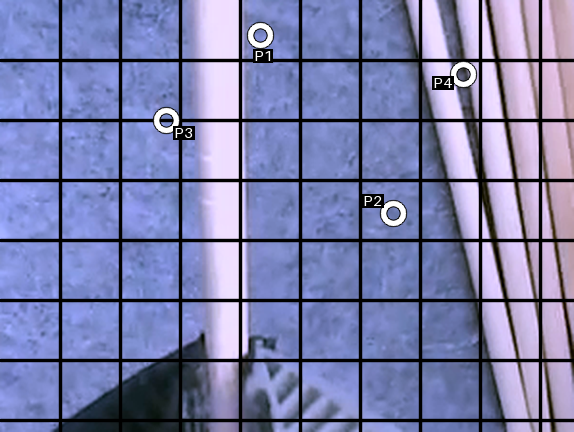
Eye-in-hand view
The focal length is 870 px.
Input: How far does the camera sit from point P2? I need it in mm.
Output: The depth of point P2 is 194mm.
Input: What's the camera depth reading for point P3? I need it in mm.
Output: The distance between the lens and point P3 is 184mm.
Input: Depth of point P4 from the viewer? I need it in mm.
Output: The photo places point P4 at a depth of 187mm.
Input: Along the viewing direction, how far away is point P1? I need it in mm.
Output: Looking through the camera, point P1 is about 180mm away.
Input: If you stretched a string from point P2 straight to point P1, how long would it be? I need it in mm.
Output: The estimated distance from point P1 to point P2 is 49mm.
